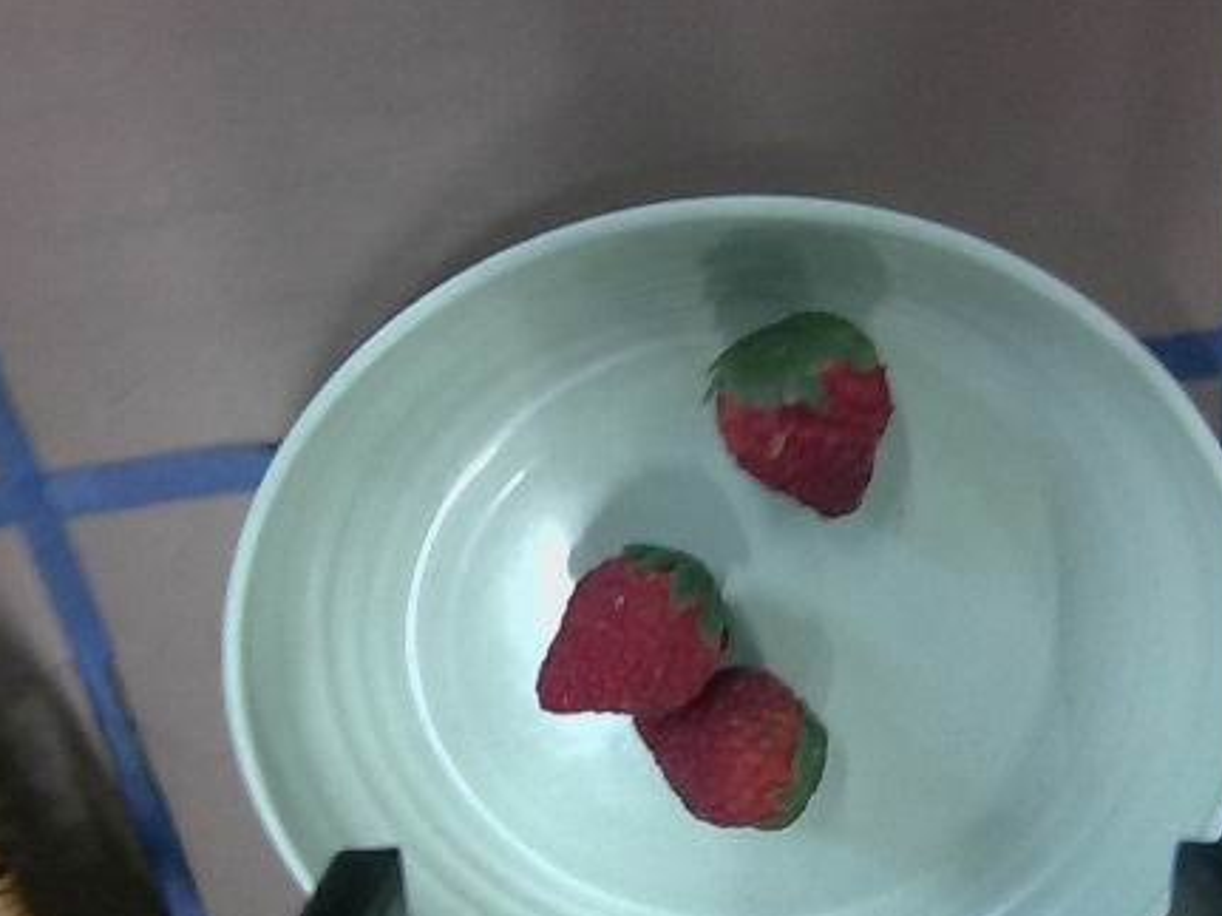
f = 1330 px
**The strawberry at (798,389) — how wide is it in reality (centimetres)?**
In reality, the strawberry at (798,389) is 3.0 centimeters wide.

**Measure how far the strawberry at (798,389) and the plate at (1024,642) are from each other. I need it in centimetres.**
A string stretched from the strawberry at (798,389) to the plate at (1024,642) would measure 7.5 centimeters.

